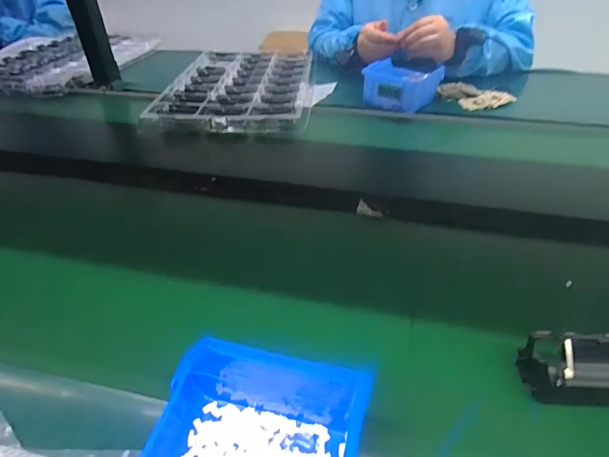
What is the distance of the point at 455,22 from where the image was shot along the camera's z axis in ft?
3.22

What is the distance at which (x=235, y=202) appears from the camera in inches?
22.44

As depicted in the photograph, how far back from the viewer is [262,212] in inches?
22.24

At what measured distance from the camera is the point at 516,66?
95.1 centimetres

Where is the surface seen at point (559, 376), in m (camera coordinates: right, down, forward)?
(0.196, 0.113, 0.311)

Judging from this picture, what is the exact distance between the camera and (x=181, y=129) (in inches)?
29.00

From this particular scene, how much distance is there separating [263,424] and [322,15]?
104.8cm

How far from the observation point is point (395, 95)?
0.76m

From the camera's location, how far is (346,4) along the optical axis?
3.442ft

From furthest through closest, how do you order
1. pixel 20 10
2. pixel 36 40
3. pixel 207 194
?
pixel 20 10 > pixel 36 40 > pixel 207 194

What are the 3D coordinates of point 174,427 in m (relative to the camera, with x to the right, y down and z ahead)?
(-0.092, 0.141, 0.287)

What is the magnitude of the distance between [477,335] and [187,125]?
58.5 centimetres

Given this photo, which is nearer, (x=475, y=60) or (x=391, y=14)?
(x=475, y=60)

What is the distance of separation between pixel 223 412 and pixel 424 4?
1019mm

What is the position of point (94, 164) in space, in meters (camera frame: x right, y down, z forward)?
(-0.319, -0.097, 0.615)

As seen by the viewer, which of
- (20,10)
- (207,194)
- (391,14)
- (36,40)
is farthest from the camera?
(20,10)

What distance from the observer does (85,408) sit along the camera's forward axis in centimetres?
32.0

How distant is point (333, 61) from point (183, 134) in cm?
46.1

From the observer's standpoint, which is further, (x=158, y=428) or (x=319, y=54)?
(x=319, y=54)

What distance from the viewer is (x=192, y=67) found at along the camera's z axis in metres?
0.99

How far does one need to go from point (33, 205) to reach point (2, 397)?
0.47m

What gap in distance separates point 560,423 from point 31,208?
0.79m

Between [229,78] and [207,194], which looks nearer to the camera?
[207,194]
